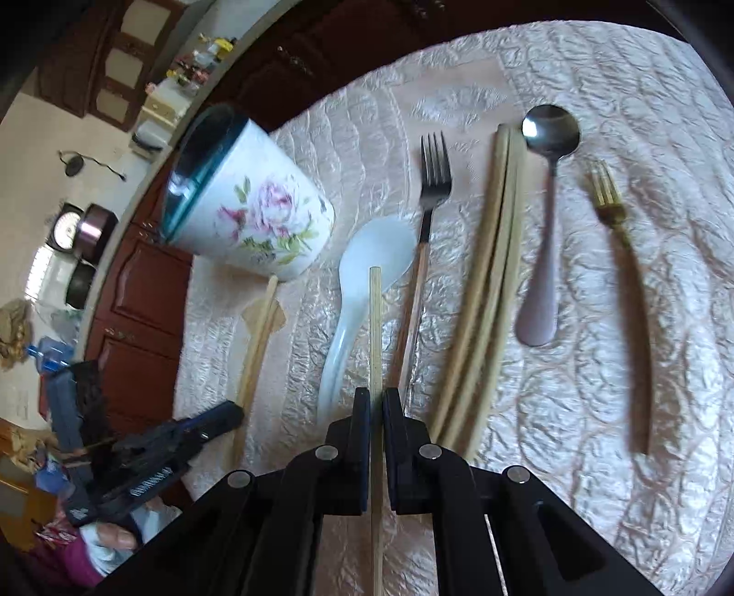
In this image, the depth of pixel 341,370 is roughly 18 centimeters.
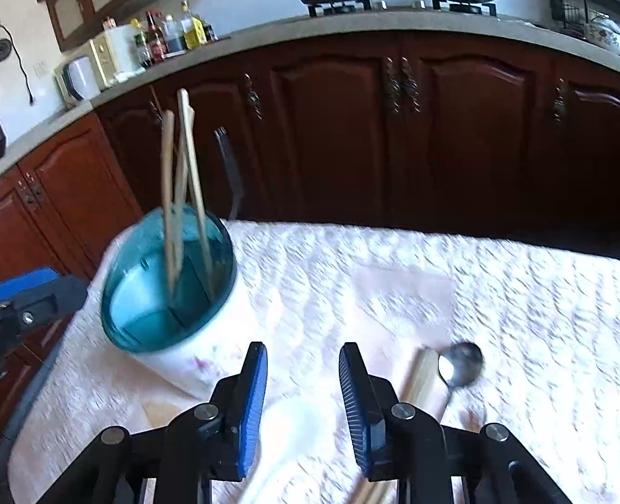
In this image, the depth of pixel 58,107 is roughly 117 centimeters.
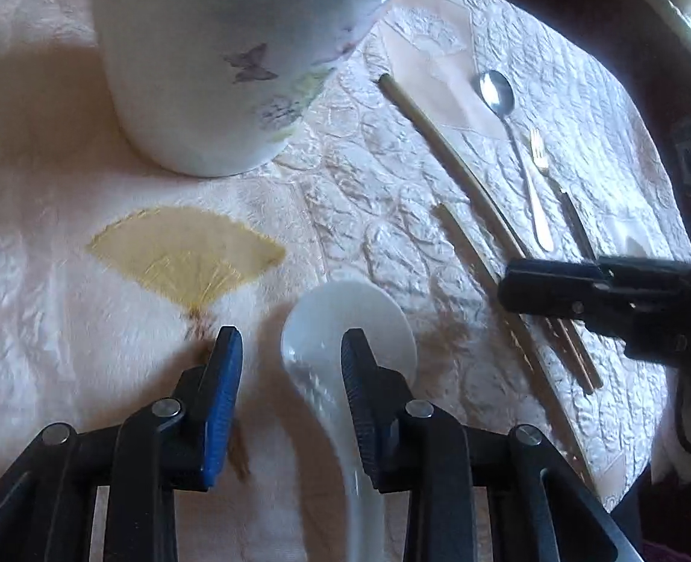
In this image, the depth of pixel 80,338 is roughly 10 centimeters.
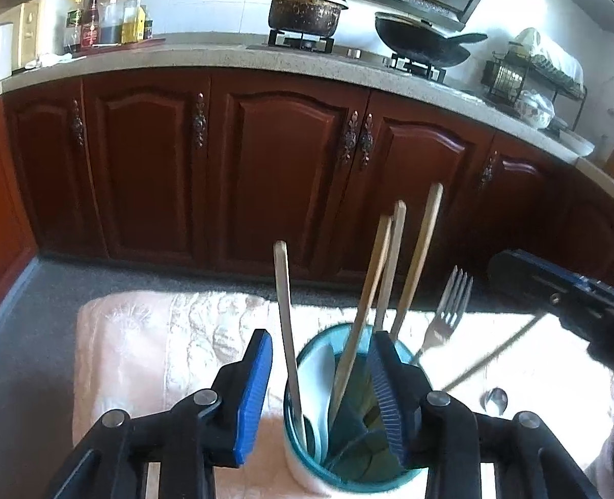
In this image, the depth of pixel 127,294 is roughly 33 centimeters.
